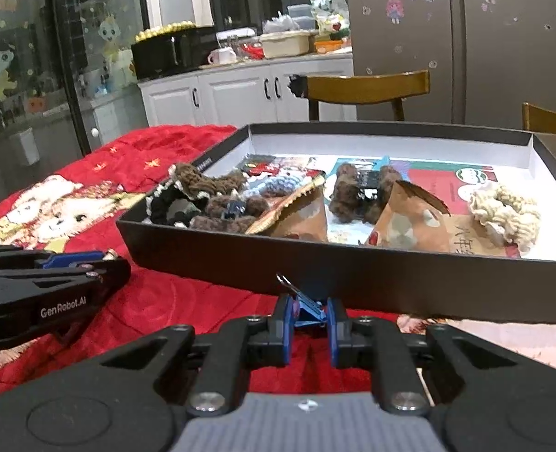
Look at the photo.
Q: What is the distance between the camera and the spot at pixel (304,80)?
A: About 1.067m
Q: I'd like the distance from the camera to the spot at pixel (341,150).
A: About 0.355m
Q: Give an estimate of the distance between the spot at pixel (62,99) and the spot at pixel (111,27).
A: About 0.607m
